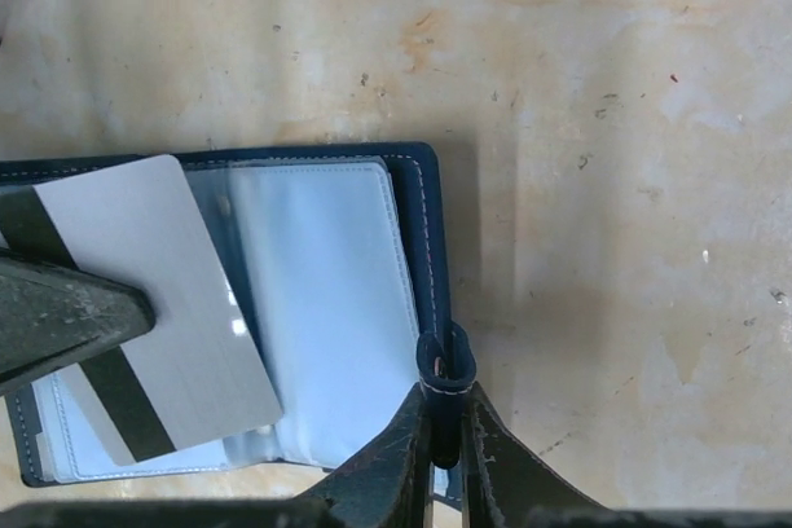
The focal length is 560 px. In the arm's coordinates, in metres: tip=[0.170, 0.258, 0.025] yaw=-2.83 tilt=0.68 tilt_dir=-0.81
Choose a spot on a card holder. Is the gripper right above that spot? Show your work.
Card holder: at (225, 174)
Going straight down, the gripper lands at: (467, 373)
Error right in the picture ≈ -0.066 m
Error up in the picture ≈ 0.056 m
Picture right, in the arm's axes = (cos(yaw), sin(yaw)) = (cos(-2.83), sin(-2.83)) = (-0.952, -0.307)
Picture up, in the arm's axes = (-sin(yaw), cos(yaw)) = (0.307, -0.952)
Move = error right × picture right + error up × picture up = -0.066 × (-0.952, -0.307) + 0.056 × (0.307, -0.952) = (0.080, -0.033) m
New position = tip + move = (0.170, 0.258) + (0.080, -0.033) = (0.250, 0.225) m
Distance to move = √(0.080² + (-0.033)²) = 0.087 m
Lined up (within 0.02 m)? 0.087 ≥ 0.02, so no
